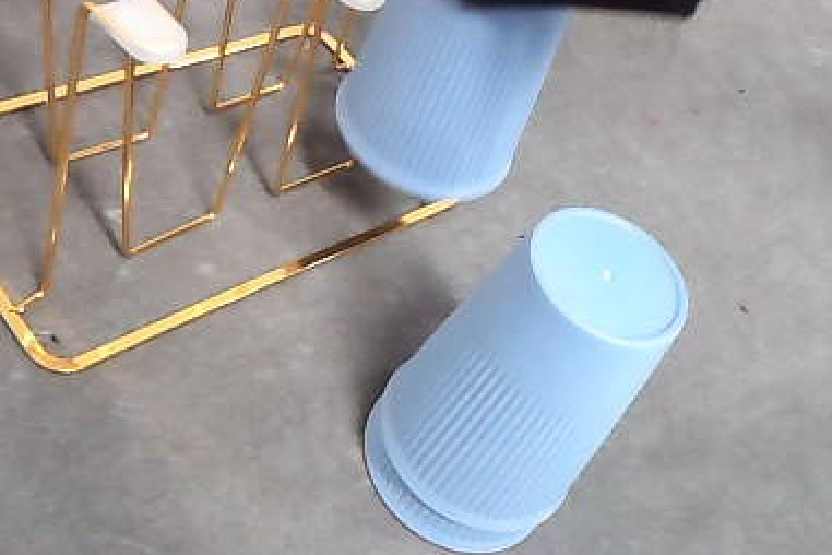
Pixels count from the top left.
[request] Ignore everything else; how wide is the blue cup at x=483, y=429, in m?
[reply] 0.069m
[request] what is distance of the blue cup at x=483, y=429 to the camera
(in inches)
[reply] 13.4in
